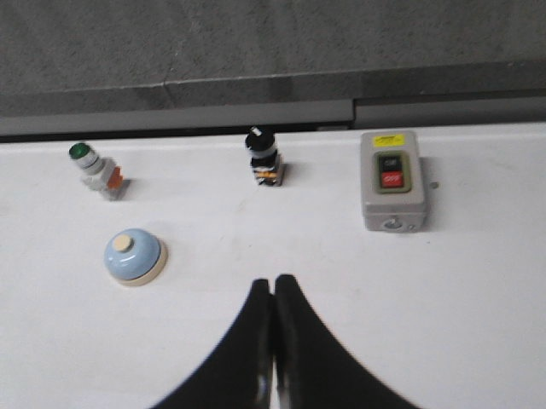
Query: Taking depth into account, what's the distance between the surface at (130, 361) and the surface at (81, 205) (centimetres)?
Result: 22.9 centimeters
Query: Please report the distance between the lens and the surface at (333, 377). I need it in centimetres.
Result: 6.8 centimeters
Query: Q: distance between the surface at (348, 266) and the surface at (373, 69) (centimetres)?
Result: 21.0 centimeters
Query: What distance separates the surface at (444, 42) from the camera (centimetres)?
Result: 45.7 centimeters
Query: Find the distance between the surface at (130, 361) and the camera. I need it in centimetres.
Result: 39.8 centimeters
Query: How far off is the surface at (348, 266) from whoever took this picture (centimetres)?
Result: 41.8 centimeters
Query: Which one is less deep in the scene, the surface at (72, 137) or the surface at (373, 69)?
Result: the surface at (373, 69)
